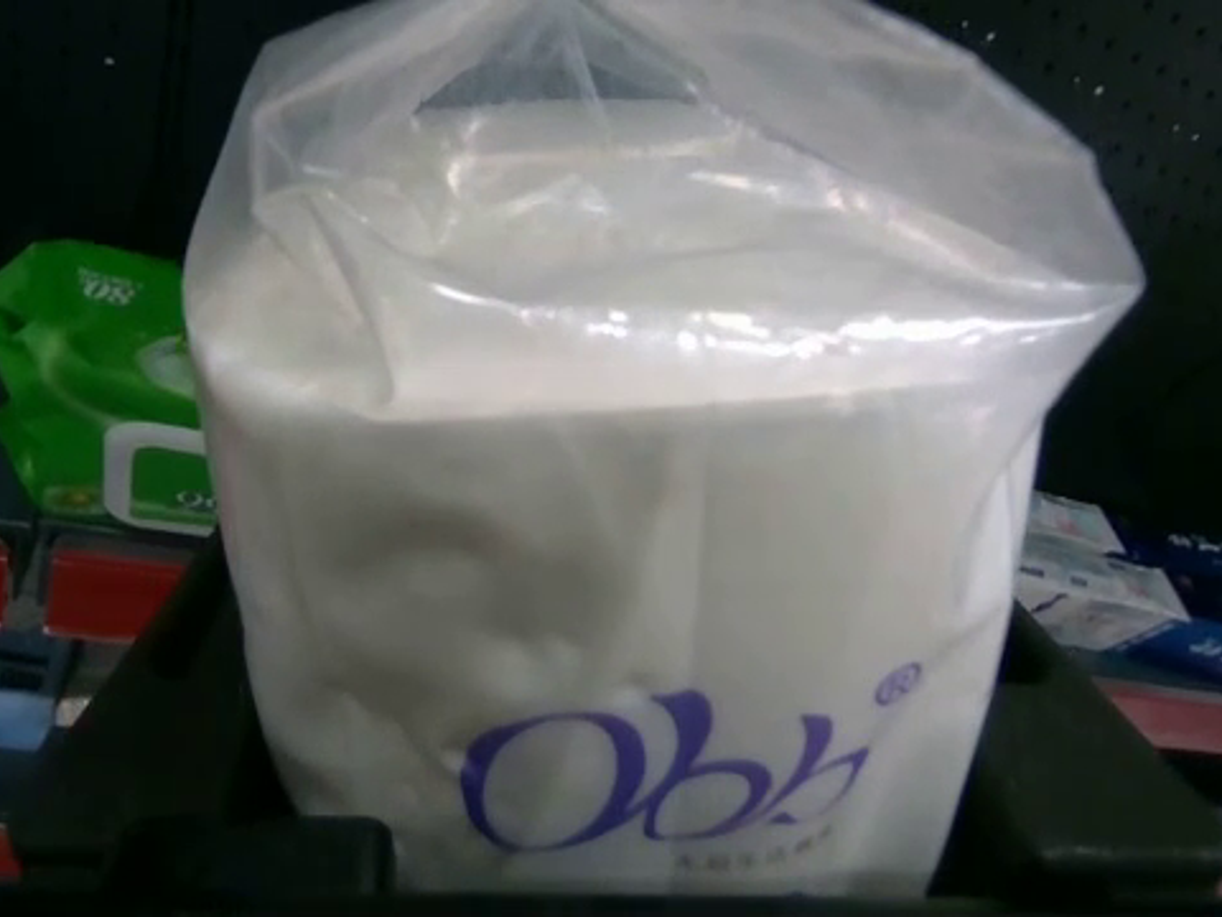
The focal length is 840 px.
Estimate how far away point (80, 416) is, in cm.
28.2
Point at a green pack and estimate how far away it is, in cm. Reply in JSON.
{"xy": [95, 383], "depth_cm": 27.4}
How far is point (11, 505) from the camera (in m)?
0.342
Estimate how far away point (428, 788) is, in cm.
7.8
